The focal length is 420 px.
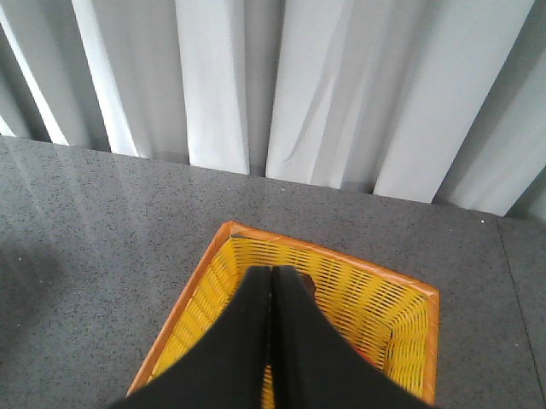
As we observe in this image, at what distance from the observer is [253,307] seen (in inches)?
3.49

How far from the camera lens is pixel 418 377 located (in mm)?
454

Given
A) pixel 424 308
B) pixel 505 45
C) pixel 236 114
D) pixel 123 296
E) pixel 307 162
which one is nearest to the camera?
pixel 505 45

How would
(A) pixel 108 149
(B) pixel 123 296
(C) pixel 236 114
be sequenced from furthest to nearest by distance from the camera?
1. (A) pixel 108 149
2. (C) pixel 236 114
3. (B) pixel 123 296

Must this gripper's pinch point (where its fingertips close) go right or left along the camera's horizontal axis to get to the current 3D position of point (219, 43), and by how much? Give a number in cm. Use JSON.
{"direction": "left", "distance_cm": 6.5}

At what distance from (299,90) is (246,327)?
0.503 metres

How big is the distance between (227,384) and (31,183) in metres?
0.697

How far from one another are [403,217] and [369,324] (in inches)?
7.94

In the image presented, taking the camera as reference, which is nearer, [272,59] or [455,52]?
[455,52]

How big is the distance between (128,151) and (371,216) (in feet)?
1.351

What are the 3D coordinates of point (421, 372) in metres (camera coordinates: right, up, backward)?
(0.161, -0.191, -0.453)

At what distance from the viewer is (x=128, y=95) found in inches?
24.27

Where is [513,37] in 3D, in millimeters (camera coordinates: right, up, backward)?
(259, 168, -452)

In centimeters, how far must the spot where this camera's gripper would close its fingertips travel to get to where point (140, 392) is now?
6.0

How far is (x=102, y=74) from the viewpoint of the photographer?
58.3 centimetres

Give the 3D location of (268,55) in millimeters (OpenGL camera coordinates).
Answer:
(-2, 183, -555)

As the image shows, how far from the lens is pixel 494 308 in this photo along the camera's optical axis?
0.579 m

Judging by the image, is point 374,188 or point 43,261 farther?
point 374,188

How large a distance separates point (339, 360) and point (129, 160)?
682 millimetres

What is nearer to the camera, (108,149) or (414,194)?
(414,194)

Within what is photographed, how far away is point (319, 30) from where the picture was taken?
48.5cm

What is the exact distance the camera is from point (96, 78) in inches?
23.41

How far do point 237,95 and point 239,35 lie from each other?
0.084 m

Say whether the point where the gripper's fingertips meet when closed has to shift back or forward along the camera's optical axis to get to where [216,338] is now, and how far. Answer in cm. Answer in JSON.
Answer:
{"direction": "back", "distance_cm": 3.9}

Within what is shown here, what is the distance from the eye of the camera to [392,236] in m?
0.644

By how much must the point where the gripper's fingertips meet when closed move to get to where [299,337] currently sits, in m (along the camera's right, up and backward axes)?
(0.002, 0.006, 0.040)

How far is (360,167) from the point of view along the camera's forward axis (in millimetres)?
692
